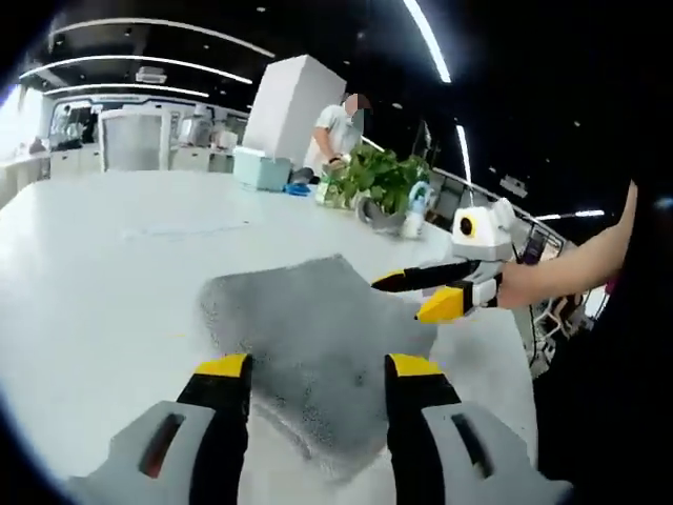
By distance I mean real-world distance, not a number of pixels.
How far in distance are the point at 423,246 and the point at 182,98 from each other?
667.6 cm

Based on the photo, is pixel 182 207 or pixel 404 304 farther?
pixel 182 207

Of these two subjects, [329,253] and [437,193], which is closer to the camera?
[329,253]

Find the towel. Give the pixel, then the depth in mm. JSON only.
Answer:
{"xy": [305, 337], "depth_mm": 189}

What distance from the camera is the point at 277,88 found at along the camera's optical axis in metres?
2.784

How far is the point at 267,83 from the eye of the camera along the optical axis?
2.909 meters

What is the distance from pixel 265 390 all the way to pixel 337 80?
13.527ft

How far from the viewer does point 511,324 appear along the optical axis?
1.175 ft

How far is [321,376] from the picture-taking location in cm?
15.5

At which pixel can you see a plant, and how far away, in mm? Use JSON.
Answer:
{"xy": [381, 181], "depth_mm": 712}

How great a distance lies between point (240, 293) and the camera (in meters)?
0.217

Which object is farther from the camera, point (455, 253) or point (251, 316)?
point (455, 253)

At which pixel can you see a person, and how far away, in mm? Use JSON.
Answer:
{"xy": [337, 128], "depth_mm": 1360}

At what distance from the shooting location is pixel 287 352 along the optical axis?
0.166 meters

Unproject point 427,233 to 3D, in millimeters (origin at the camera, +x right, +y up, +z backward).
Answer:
(530, 117, -1078)

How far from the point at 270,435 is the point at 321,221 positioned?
1.721 feet

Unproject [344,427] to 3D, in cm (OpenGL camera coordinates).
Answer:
(1.2, -11.6, -11.7)

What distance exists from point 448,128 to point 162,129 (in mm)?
4461

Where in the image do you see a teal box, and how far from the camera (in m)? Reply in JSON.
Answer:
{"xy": [259, 168], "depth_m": 0.699}

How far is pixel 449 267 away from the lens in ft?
0.829

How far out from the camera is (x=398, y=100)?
123.46 inches
